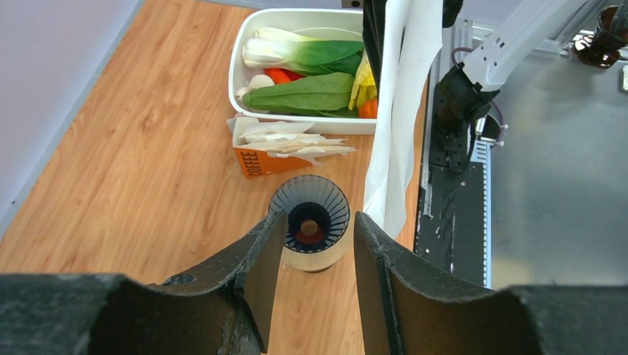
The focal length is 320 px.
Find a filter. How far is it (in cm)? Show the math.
Position in the image: (308, 196)
Edge pixels: (297, 177), (327, 250)
Size in the image = sqrt((327 - 297)^2 + (250 - 177)^2) = 79 px
Real size ≈ 9.6 cm
Depth = focal length * real size / size in the image = 320 * 9.6 / 79 = 38.9 cm
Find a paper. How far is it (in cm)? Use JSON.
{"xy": [415, 15], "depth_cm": 16.6}
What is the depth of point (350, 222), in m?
0.390
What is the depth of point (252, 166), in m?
0.545
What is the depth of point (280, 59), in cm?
63.2
